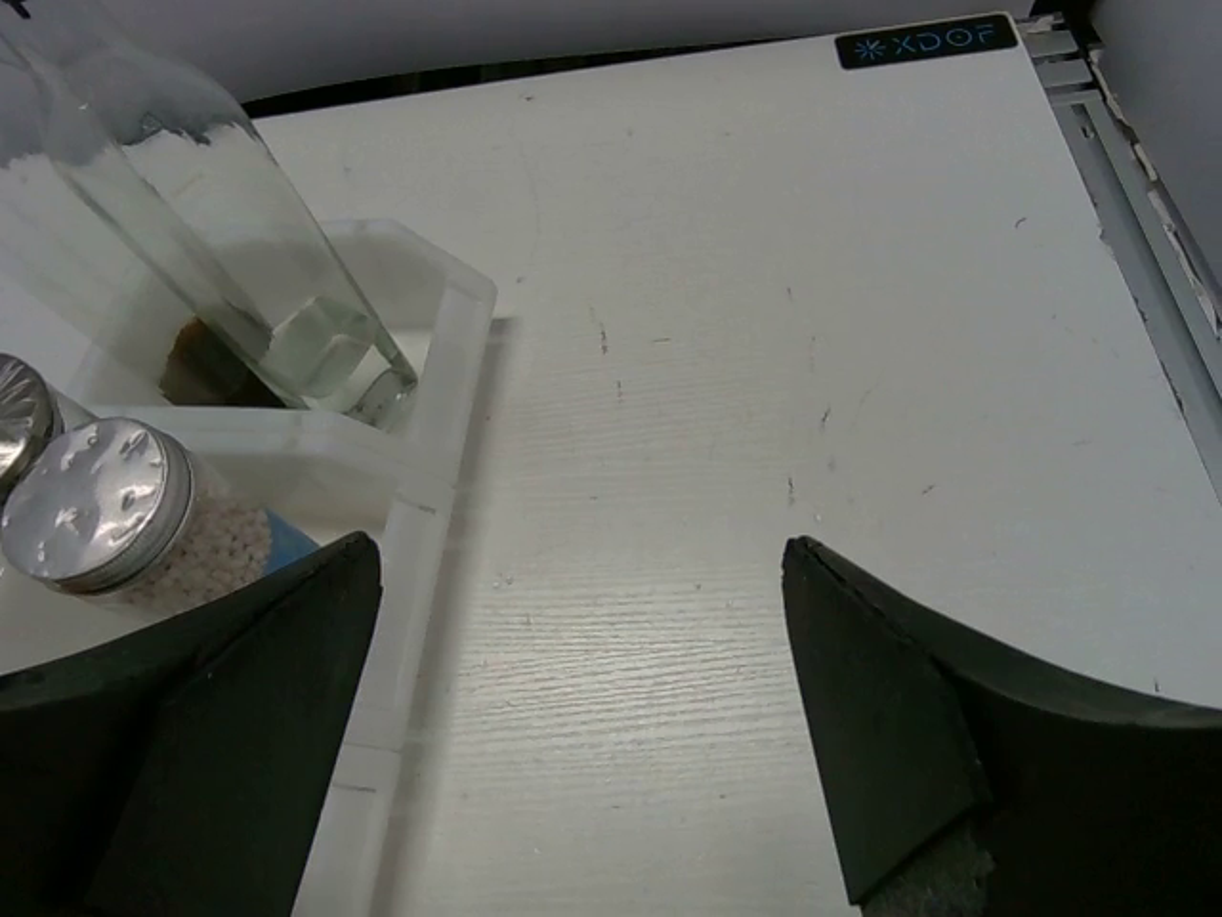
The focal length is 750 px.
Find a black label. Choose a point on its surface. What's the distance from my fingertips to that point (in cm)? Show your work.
Where the fingertips would meet: at (579, 553), depth: about 14.9 cm
Black label: at (925, 39), depth: about 48.7 cm
Ahead = object depth - fingertip depth = 48.7 - 14.9 = 33.8 cm
Right of the fingertips: about 21.3 cm
Down from the fingertips: about -30.0 cm
Total distance = sqrt(ahead^2 + right^2 + down^2) = sqrt(33.8^2 + 21.3^2 + (-30.0)^2) = 50.0 cm
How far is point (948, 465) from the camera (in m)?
0.360
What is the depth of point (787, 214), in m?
0.438
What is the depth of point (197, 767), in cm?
8.5
